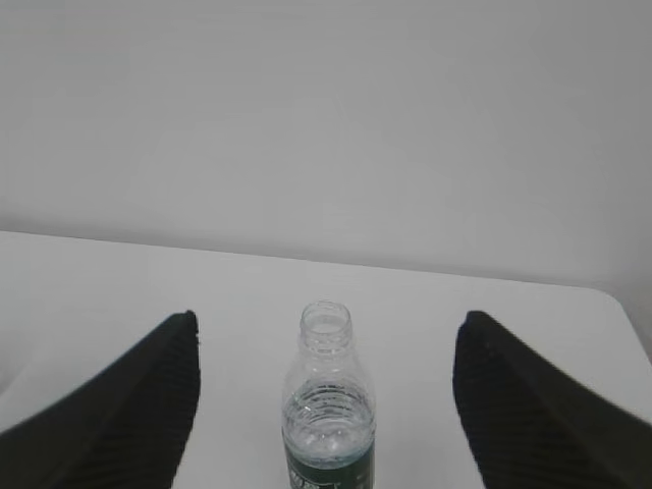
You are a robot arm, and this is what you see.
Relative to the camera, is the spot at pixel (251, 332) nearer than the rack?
Not in view.

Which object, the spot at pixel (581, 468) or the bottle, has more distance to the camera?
The bottle.

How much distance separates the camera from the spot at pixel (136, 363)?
0.092 m.

